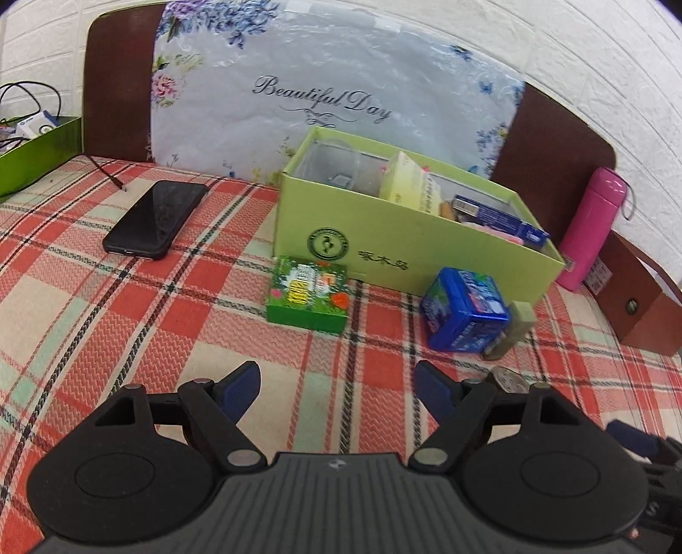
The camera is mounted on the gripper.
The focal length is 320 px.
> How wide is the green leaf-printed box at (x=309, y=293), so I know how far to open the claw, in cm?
approximately 6.1 centimeters
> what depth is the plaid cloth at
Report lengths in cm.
approximately 19.0 centimeters
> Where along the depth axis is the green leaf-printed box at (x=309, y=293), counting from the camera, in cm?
approximately 24.4 centimeters
